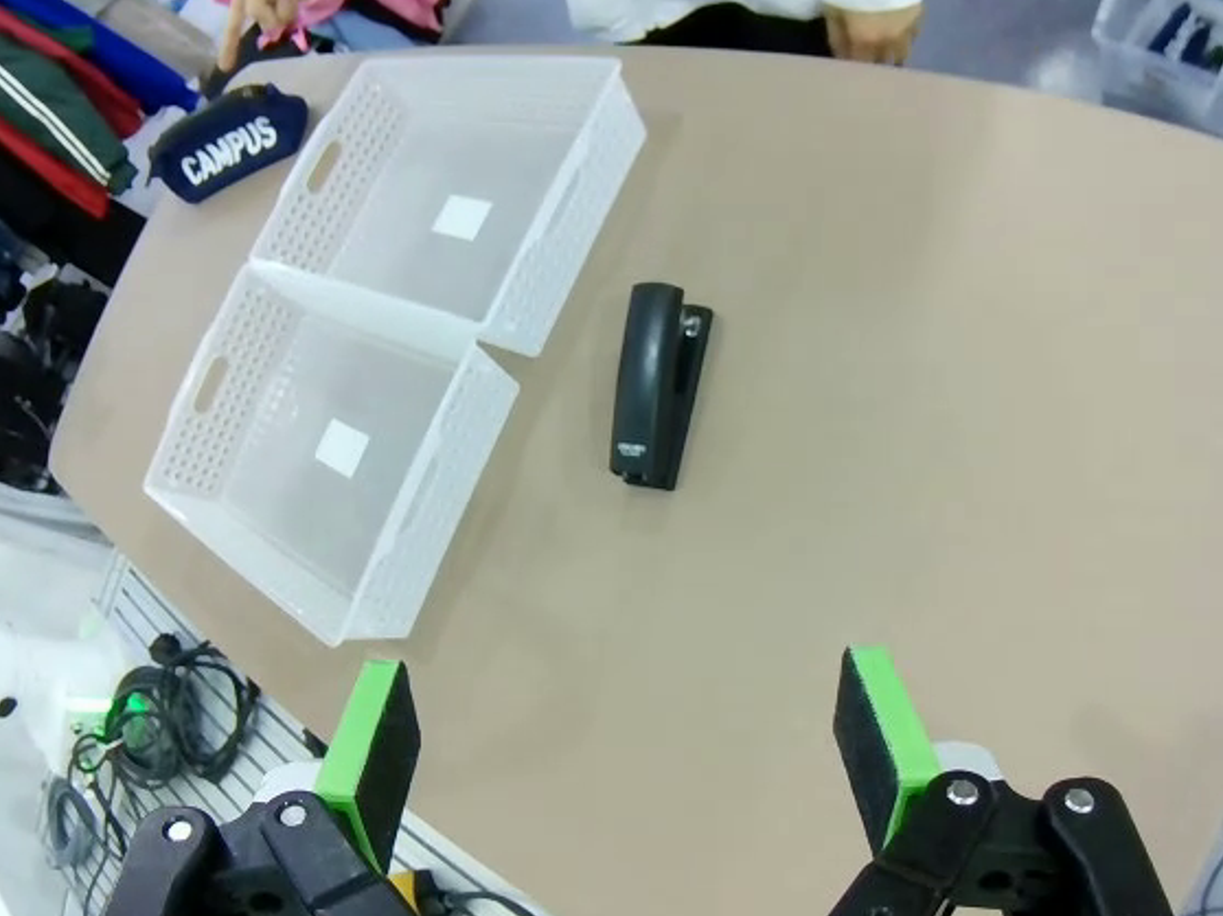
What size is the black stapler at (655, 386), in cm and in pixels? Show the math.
Real size ~ 11.6 cm
Opposite edges: (636, 485), (675, 288)
Apparent size = sqrt((675 - 636)**2 + (485 - 288)**2) = 201 px
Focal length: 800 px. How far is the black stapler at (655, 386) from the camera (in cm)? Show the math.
Distance from the camera = focal length * real size / apparent size = 800 * 11.6 / 201 = 46.2 cm
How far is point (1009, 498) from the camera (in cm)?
38.8
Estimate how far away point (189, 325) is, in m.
0.770
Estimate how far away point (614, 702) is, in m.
0.450
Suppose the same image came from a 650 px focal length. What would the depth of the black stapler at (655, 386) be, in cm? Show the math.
Distance from the camera = focal length * real size / apparent size = 650 * 11.6 / 201 = 37.5 cm
